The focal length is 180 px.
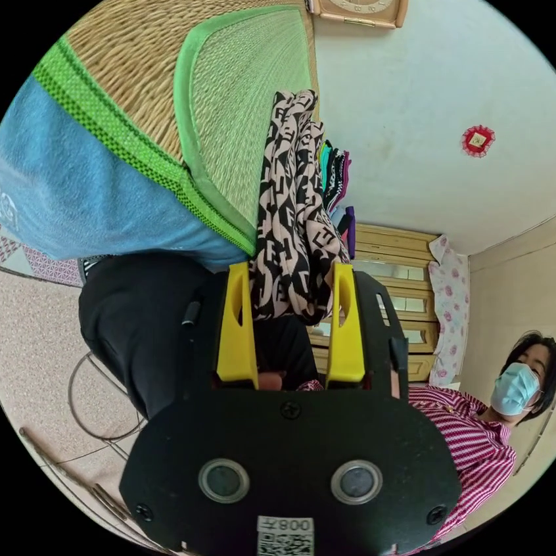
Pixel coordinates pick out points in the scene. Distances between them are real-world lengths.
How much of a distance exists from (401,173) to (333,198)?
0.75 meters

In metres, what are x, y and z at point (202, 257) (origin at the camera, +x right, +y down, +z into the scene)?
(-0.090, -0.024, 0.209)

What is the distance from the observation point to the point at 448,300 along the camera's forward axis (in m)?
1.59

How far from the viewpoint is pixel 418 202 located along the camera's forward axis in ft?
4.49

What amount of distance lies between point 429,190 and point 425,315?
4.605 feet

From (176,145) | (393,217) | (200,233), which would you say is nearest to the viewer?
(176,145)

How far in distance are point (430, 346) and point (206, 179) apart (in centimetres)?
250.2

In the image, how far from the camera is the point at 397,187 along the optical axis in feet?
4.25

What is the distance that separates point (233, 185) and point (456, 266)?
8.998ft

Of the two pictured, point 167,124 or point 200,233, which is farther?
point 200,233

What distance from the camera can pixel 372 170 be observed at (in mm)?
1206

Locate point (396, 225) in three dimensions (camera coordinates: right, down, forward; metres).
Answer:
(1.451, -0.643, 1.903)

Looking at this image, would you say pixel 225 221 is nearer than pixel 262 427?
No

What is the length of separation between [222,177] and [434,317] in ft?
8.23

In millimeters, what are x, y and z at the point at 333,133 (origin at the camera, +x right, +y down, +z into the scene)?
(359, -967, 965)

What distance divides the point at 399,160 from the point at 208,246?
152.4cm

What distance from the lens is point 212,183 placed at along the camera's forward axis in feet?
0.39

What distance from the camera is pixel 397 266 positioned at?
1.91m

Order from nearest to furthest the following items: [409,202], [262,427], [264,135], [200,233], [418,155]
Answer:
1. [262,427]
2. [200,233]
3. [264,135]
4. [418,155]
5. [409,202]

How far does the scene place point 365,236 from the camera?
2031 millimetres

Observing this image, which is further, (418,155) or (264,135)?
(418,155)

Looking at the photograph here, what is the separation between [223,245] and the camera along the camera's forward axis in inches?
7.19

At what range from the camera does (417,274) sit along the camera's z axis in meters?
1.82
